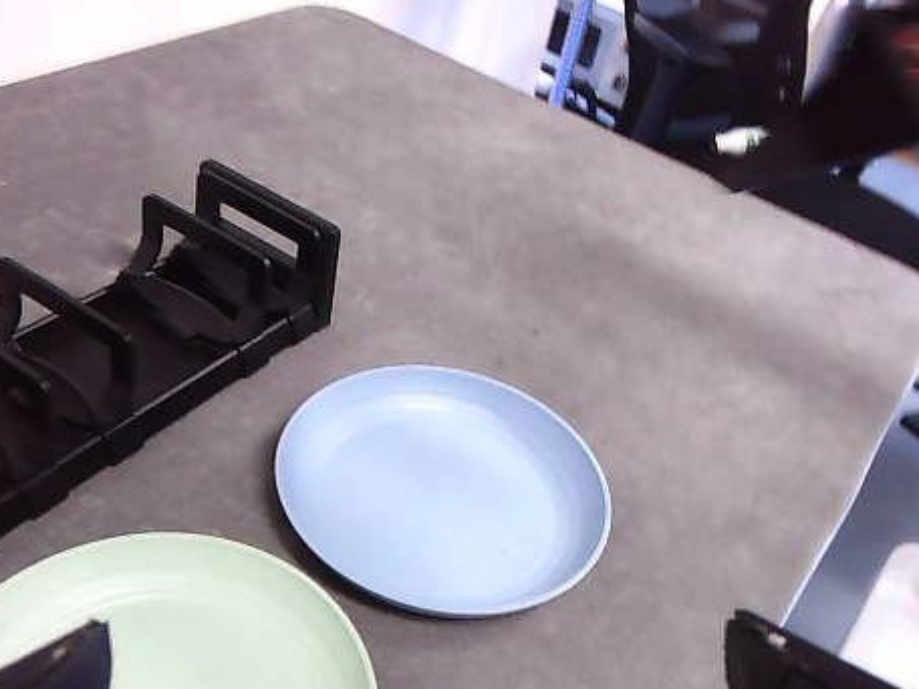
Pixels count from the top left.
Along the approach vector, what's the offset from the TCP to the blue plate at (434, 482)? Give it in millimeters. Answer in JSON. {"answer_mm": 410}
